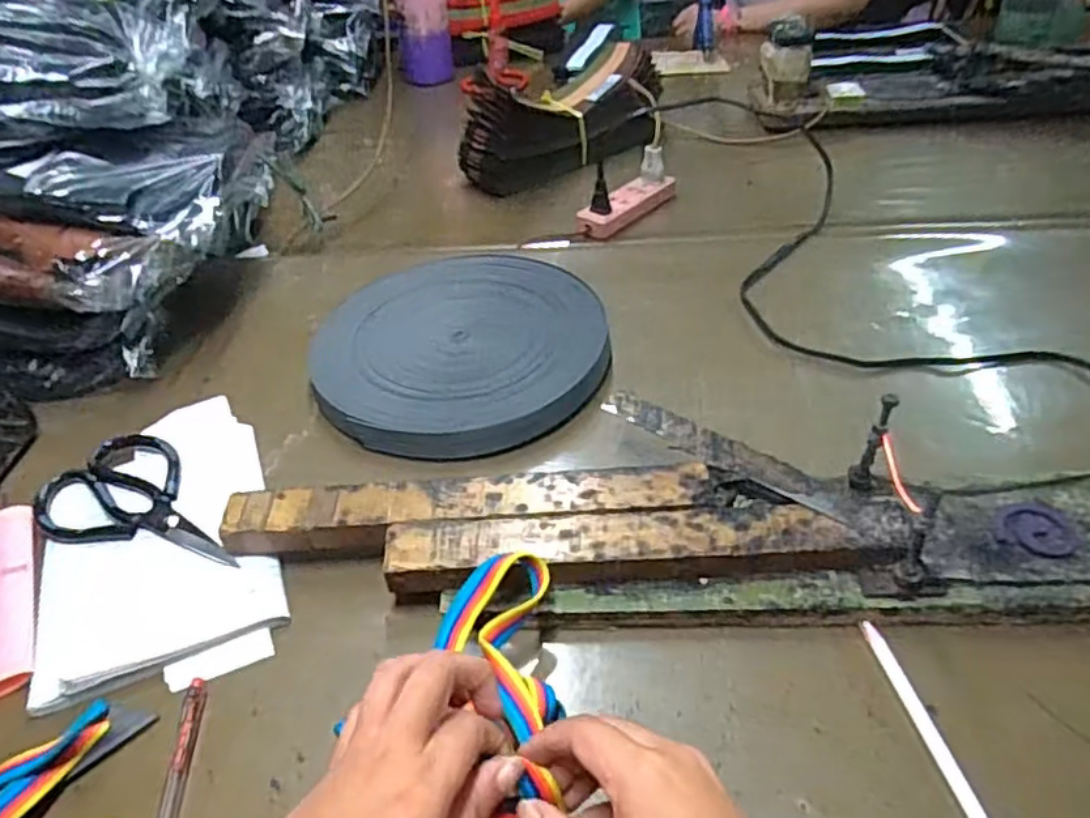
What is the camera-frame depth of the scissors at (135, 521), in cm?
53.9
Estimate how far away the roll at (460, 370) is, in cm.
66.3
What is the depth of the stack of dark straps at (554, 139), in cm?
98.3
